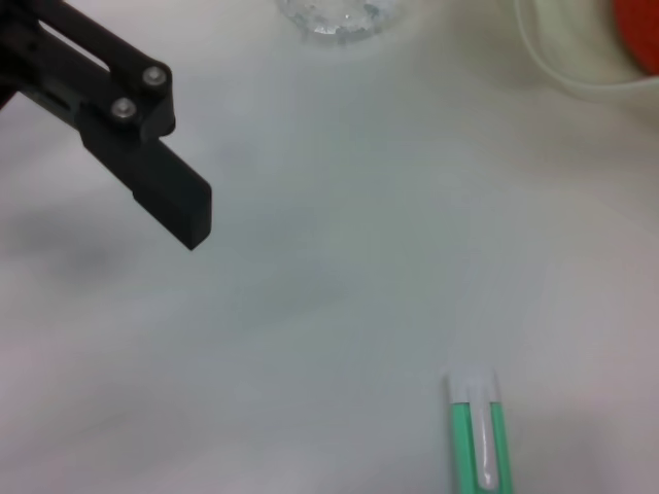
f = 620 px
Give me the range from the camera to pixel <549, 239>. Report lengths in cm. 22.7 cm.
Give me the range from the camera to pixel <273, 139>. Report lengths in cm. 24.7 cm.
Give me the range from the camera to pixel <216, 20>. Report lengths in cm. 27.3 cm.
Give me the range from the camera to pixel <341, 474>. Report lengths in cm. 19.6 cm.
